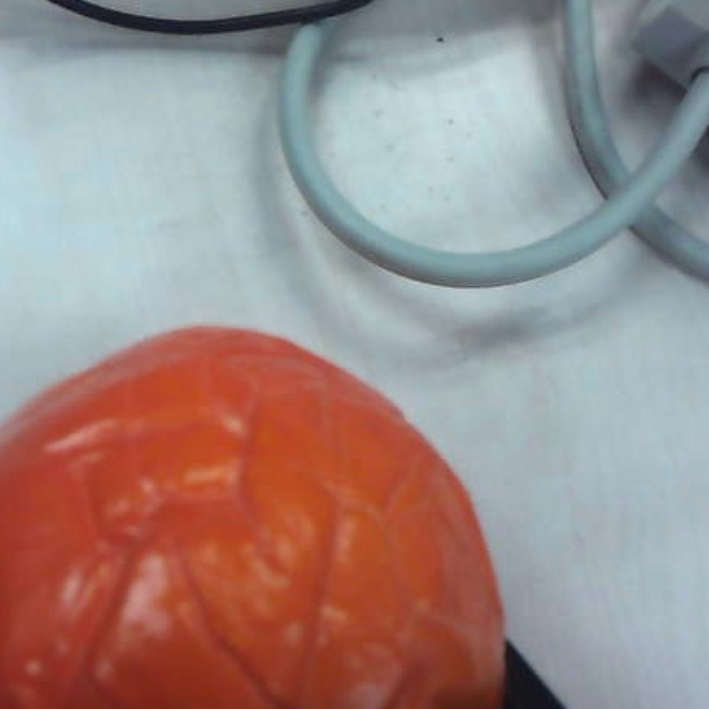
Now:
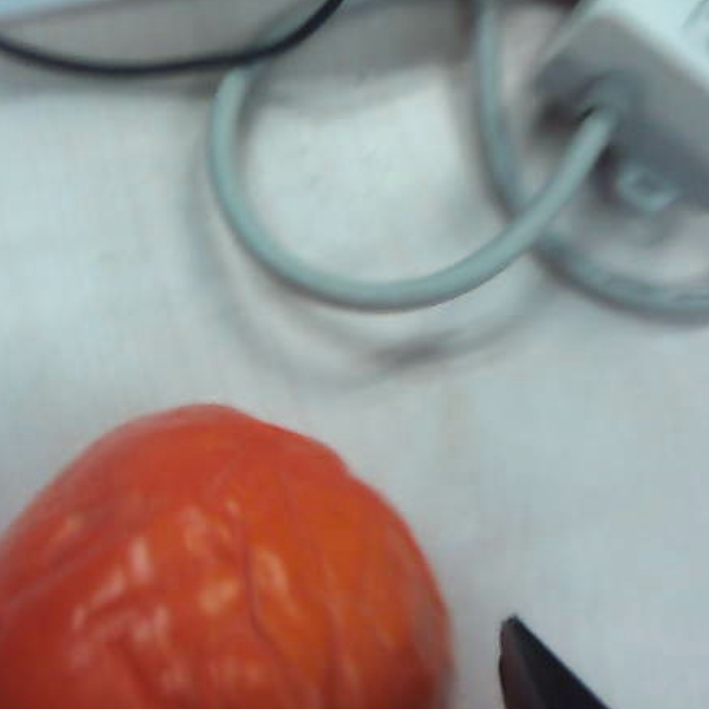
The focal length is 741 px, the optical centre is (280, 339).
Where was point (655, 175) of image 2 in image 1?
out of view
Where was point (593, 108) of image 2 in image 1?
[703, 70]
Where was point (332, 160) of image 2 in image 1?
[409, 125]
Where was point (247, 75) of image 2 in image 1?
[320, 32]
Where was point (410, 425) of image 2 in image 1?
[496, 411]
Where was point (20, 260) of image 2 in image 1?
[78, 227]
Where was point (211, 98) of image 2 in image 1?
[282, 58]
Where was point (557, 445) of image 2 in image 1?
[658, 436]
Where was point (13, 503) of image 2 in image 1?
hidden
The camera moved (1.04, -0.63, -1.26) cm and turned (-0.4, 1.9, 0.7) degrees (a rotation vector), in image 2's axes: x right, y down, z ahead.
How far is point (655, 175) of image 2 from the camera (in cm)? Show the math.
Match in image 1: out of view, so can't triangulate
Depth ≈ 17.8 cm
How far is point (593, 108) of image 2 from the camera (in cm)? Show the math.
Match in image 1: (703, 70)
Lens distortion: small
Corrected for the turn = (703, 70) rotated by (0.4, -1.9, -0.7) degrees = (669, 64)
Parallax in x = 669 - 593 = 76 px
Pixels from centre = 669 - 280 = 389 px
Depth = (focal length · move right - pixels from centre · move ahead) / parallax = (741 · 1.04 - 389 · (-1.26)) / 76 = (770.64 - (-490.14)) / 76 = 1260.78 / 76 = 16.6 cm
